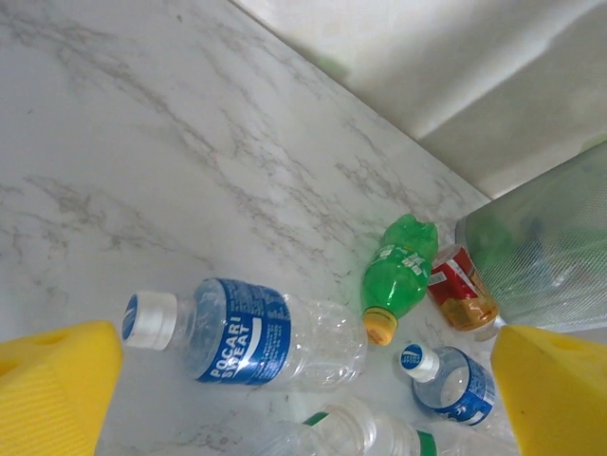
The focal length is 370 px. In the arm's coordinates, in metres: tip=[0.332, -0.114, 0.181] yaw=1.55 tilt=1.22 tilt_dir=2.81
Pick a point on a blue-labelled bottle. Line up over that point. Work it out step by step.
Blue-labelled bottle: pixel (247, 334)
Where the gripper would land: (109, 408)
Error right in the picture ≈ 0.045 m
Error up in the picture ≈ 0.036 m
Picture right, in the arm's axes = (cos(yaw), sin(yaw)) = (cos(1.55), sin(1.55)) = (0.021, 1.000)
Picture up, in the arm's axes = (-sin(yaw), cos(yaw)) = (-1.000, 0.021)
Move = error right × picture right + error up × picture up = 0.045 × (0.021, 1.000) + 0.036 × (-1.000, 0.021) = (-0.035, 0.046) m
New position = tip + move = (0.332, -0.114) + (-0.035, 0.046) = (0.297, -0.068) m
Length of the move = √((-0.035)² + 0.046²) = 0.058 m
Already lined up (within 0.02 m)? 0.058 ≥ 0.02, so no
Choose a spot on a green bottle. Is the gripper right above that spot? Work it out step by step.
Green bottle: pixel (398, 271)
Where the gripper would land: (109, 408)
Error right in the picture ≈ 0.209 m
Error up in the picture ≈ 0.134 m
Picture right, in the arm's axes = (cos(yaw), sin(yaw)) = (cos(1.55), sin(1.55)) = (0.021, 1.000)
Picture up, in the arm's axes = (-sin(yaw), cos(yaw)) = (-1.000, 0.021)
Move = error right × picture right + error up × picture up = 0.209 × (0.021, 1.000) + 0.134 × (-1.000, 0.021) = (-0.130, 0.212) m
New position = tip + move = (0.332, -0.114) + (-0.130, 0.212) = (0.202, 0.098) m
Length of the move = √((-0.130)² + 0.212²) = 0.249 m
Lined up (within 0.02 m)? 0.249 ≥ 0.02, so no
